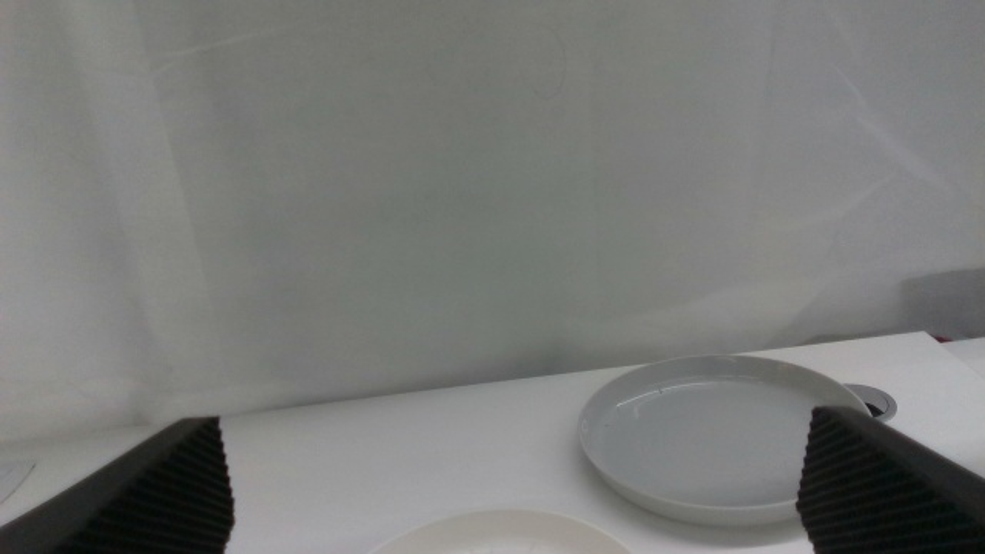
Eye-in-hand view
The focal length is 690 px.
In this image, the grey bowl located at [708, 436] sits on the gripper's right.
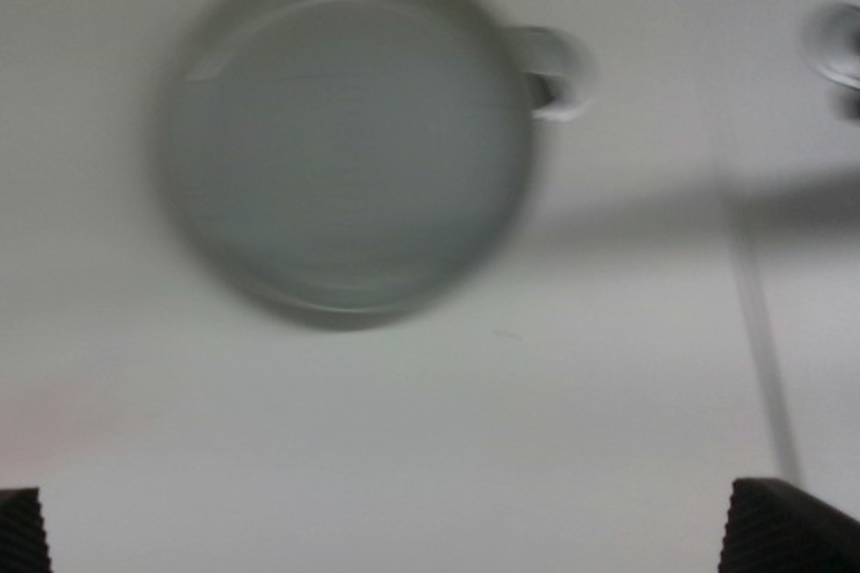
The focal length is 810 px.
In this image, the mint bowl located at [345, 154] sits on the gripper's left.
